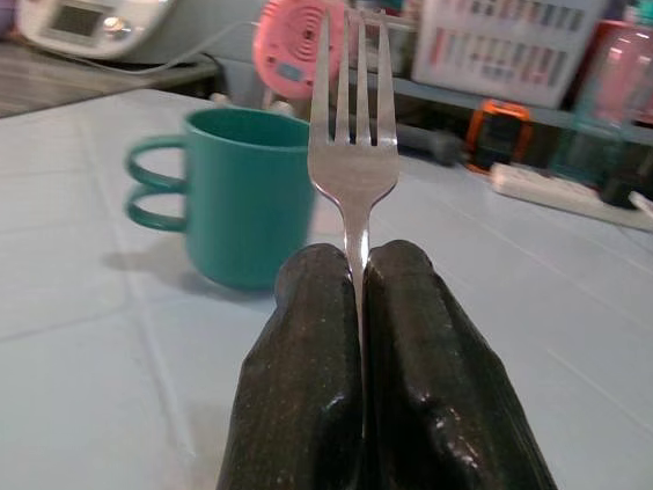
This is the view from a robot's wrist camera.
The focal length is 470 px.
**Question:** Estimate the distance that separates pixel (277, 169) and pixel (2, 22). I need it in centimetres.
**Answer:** It comes to 91.9 cm.

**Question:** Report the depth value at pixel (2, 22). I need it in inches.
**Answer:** Depth: 33.4 in.

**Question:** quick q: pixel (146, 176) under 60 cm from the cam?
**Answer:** Yes.

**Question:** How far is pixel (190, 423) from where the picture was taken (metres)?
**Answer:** That's 0.188 m.

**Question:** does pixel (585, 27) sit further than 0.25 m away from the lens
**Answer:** Yes.

